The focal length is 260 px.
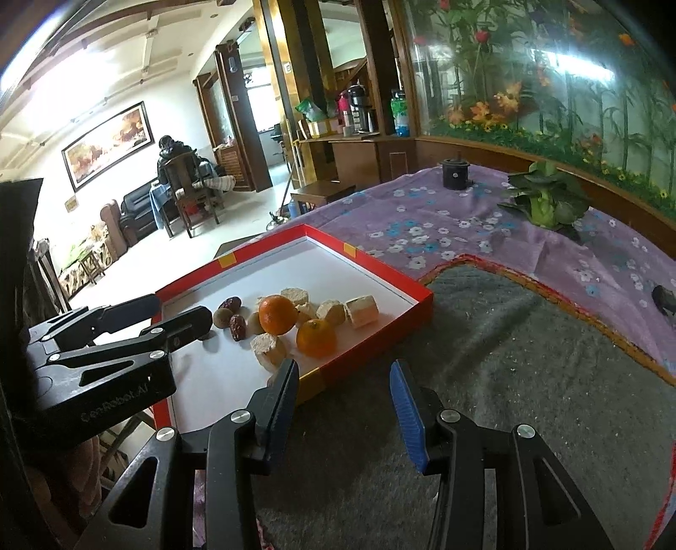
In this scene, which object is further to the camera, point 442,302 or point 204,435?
point 442,302

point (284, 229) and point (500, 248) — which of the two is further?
point (284, 229)

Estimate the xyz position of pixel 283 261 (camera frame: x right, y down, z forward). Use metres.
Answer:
(-0.080, -0.056, 0.358)

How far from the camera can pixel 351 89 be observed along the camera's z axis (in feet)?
4.654

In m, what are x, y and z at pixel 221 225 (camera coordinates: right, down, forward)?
(-1.383, -0.874, 2.701)

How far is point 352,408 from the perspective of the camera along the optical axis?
18.4 cm

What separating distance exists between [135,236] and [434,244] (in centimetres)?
445.2

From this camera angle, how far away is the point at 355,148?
1.455 metres

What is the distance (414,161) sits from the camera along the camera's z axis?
1368 millimetres

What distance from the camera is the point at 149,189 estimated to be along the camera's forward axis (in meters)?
3.118

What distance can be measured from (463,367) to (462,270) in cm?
13.0

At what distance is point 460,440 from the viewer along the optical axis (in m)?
0.062

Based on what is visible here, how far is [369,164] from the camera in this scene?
1461mm

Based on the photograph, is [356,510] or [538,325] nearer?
[356,510]

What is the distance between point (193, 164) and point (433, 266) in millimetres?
3020

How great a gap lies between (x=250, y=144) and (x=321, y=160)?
5.875ft

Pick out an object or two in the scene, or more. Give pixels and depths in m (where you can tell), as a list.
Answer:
- red-rimmed white tray (380,296)
- grey mat (507,360): 0.188 m
- leafy green vegetable (545,203): 0.303 m
- black cylinder (455,172): 0.473 m

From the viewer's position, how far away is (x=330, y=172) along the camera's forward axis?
2.110m
